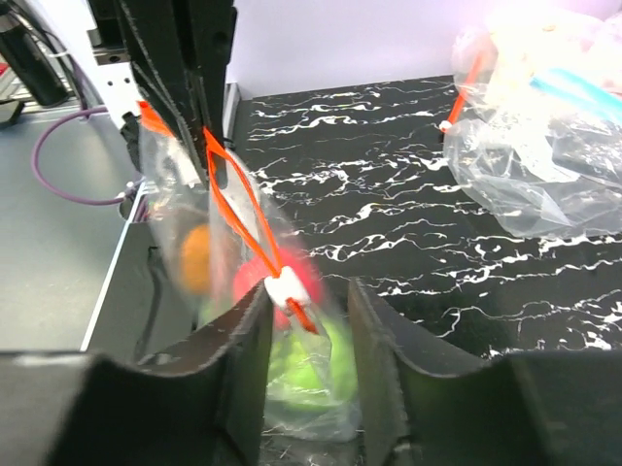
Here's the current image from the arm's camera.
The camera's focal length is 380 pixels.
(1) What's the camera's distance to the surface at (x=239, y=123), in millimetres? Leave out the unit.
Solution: 675
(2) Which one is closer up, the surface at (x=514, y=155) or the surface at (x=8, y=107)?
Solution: surface at (x=514, y=155)
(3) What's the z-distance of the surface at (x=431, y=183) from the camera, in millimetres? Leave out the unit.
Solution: 534
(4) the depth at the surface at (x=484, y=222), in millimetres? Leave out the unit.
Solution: 483
